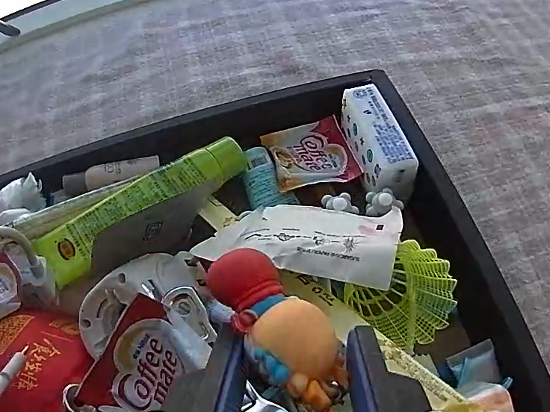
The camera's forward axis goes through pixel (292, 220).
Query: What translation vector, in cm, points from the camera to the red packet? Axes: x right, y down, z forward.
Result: -13.1, 7.9, 18.4
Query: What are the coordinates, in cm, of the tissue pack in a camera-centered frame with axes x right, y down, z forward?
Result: 5.2, -4.8, 27.4
